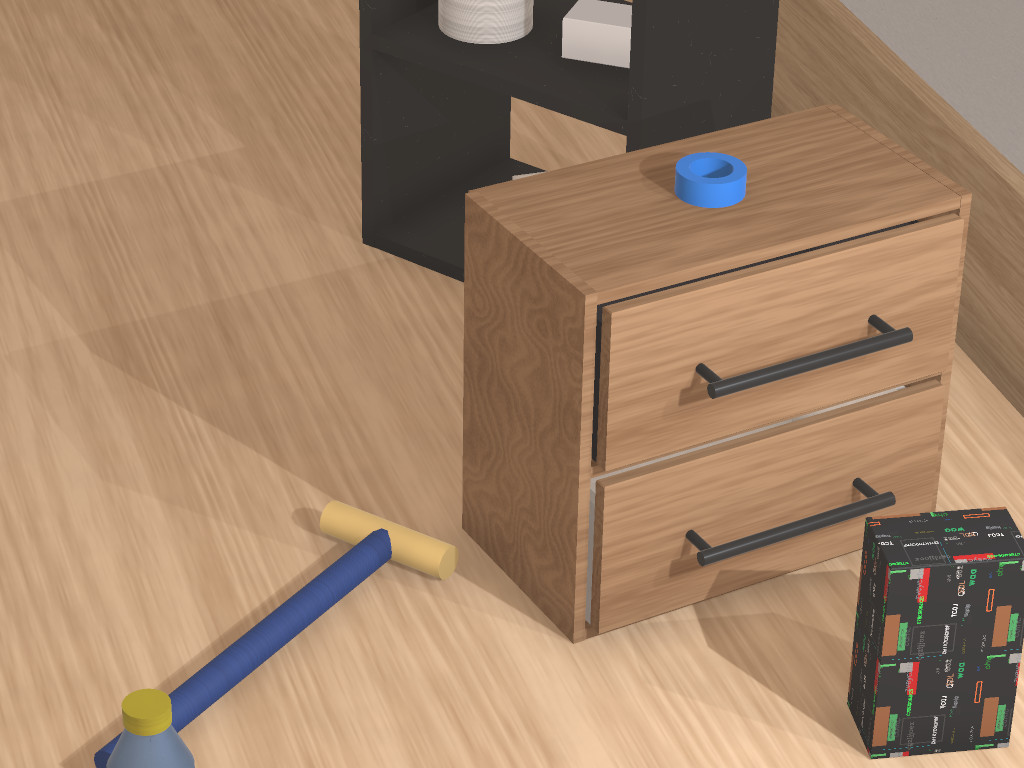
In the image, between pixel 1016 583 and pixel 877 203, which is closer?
pixel 1016 583

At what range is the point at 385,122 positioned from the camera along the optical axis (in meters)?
2.464

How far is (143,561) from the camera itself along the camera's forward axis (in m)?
2.080

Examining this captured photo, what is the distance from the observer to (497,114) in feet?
8.543

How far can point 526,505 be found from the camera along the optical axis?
6.602 feet

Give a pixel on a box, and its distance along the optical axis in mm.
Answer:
(937, 632), 1842 mm

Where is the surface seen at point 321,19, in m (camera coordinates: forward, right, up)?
(2.954, -0.205, 0.391)

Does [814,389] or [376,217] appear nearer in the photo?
[814,389]

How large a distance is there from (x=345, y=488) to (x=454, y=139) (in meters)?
0.504

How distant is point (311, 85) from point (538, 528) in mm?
932

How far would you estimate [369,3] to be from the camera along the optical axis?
7.844ft

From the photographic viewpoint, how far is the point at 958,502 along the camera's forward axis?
7.112 ft

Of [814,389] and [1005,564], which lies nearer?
[1005,564]

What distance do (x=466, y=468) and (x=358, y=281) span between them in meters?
0.413

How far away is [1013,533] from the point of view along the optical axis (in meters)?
1.846

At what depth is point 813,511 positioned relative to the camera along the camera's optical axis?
204.4 cm

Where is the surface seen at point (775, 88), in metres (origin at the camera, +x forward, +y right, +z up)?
(2.761, 0.265, 0.297)

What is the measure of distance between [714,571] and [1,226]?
855 millimetres
